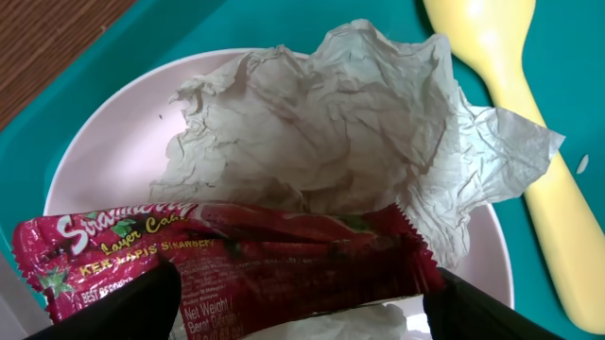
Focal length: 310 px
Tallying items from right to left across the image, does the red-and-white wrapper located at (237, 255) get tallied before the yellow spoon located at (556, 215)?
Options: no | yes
no
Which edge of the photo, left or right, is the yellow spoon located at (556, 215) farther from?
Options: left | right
left
